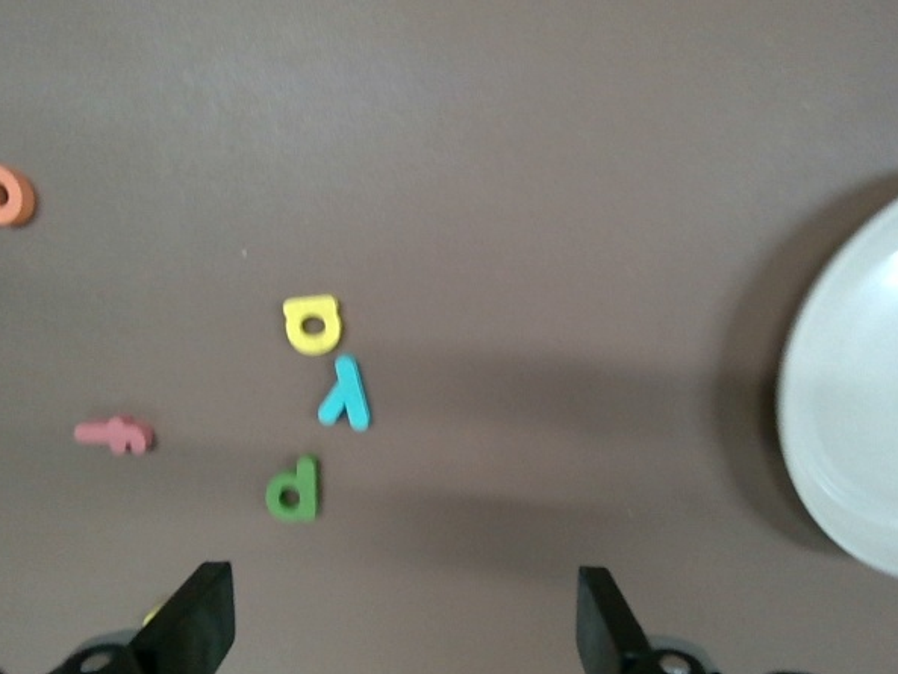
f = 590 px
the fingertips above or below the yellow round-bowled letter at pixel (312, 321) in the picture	below
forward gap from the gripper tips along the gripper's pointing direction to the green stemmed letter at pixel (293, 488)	4.9in
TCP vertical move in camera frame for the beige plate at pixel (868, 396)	up
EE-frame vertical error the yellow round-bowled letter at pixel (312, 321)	up 2.6in
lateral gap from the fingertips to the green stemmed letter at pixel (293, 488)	left 2.5in
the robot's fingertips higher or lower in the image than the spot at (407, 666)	higher
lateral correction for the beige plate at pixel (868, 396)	right 8.5in
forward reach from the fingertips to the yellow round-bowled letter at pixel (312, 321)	4.7in
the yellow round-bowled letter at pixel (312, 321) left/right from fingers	left 2.0in
